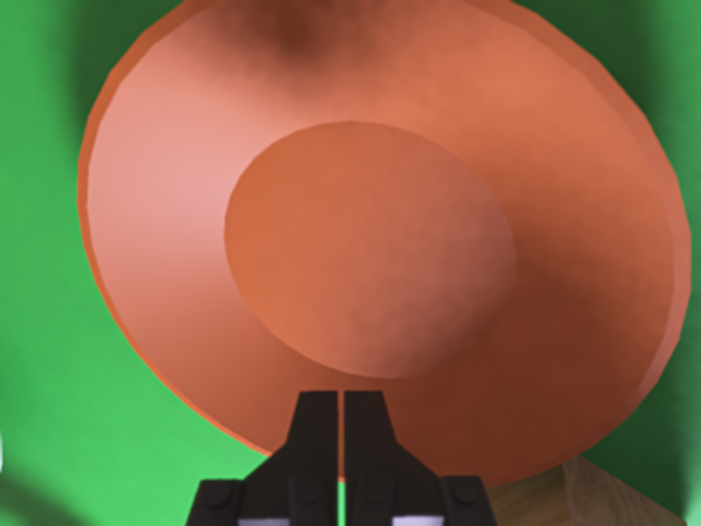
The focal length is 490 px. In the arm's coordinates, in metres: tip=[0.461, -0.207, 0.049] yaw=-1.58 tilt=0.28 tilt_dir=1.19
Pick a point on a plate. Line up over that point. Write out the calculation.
Plate: pixel (386, 225)
Going straight down, the gripper lands at: (382, 282)
Offset right in the image ≈ 0.001 m
Offset up in the image ≈ 0.019 m
Image right, in the arm's axes = (cos(yaw), sin(yaw)) = (cos(-1.58), sin(-1.58)) = (-0.009, -1.000)
Image up, in the arm's axes = (-sin(yaw), cos(yaw)) = (1.000, -0.009)
Move = offset right × image right + offset up × image up = 0.001 × (-0.009, -1.000) + 0.019 × (1.000, -0.009) = (0.019, -0.001) m
Goal = tip + move = (0.461, -0.207) + (0.019, -0.001) = (0.480, -0.208) m
Distance to move = √(0.019² + (-0.001)²) = 0.019 m
Lined up to begin with (within 0.02 m)? 0.019 < 0.02, so yes
